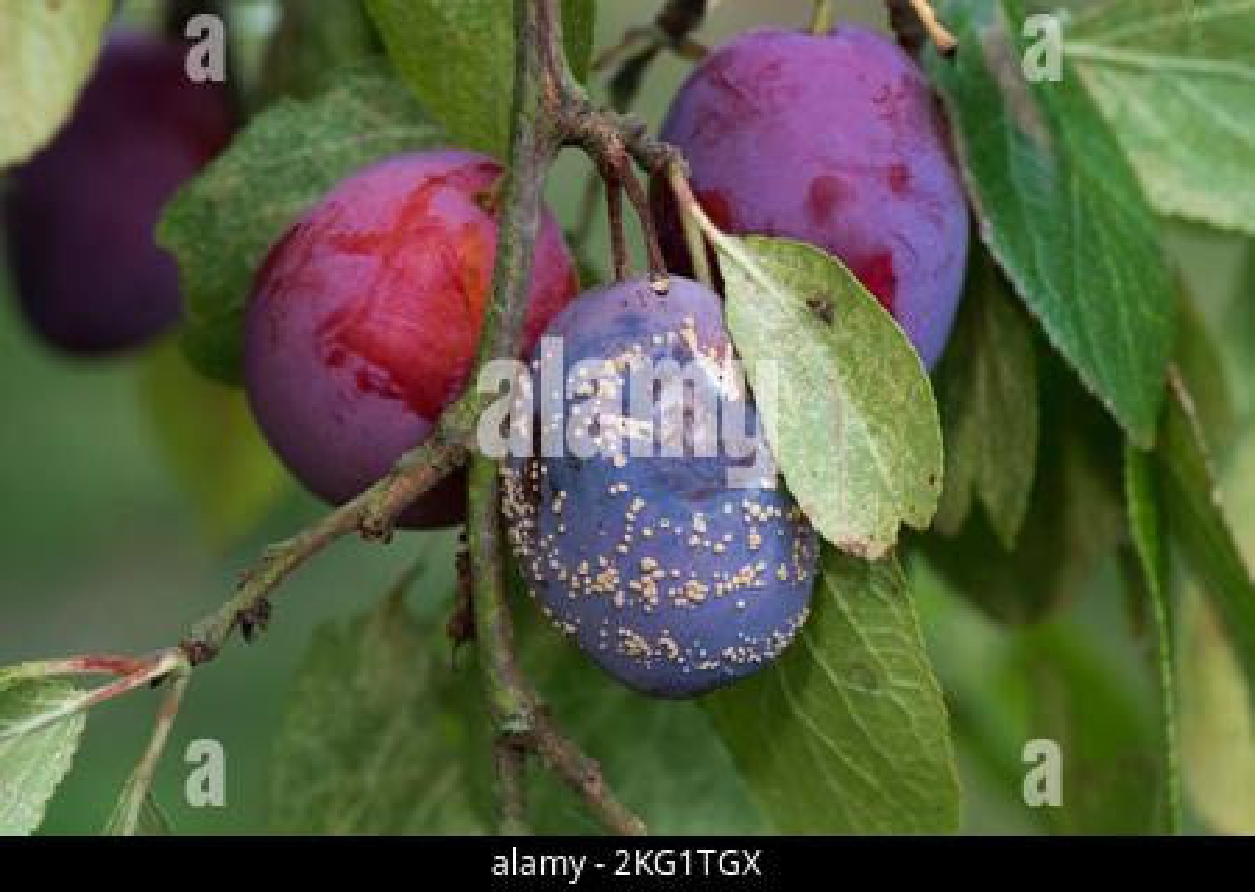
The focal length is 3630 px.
**Need the closer of the diseased plum located at <648, 505> and the green leaf located at <1158, 606> to the camera. Return JSON.**
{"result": "diseased plum"}

**Between the green leaf located at <1158, 606> and the small stem located at <322, 536>, how far is it in inches? Return JSON.**
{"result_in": 5.1}

**What is the length of the diseased plum located at <648, 505> at its widest or tallest, whichever is longer in inches? Return JSON.**
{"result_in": 1.8}

**How far off is the red-blushed fruit located at <383, 319> from the diseased plum located at <648, 505> in inches? Return JSON.**
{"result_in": 1.9}

**open gripper how much for the diseased plum located at <648, 505> in inches? Return JSON.**
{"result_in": 1.2}

**Work out how far the small stem located at <322, 536> is from the camera's viewpoint. Report lengths in inches. Return JSON.**
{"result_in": 15.7}

**Estimate the actual length of the red-blushed fruit located at <383, 319>. Report lengths in inches. Return JSON.**
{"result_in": 1.7}

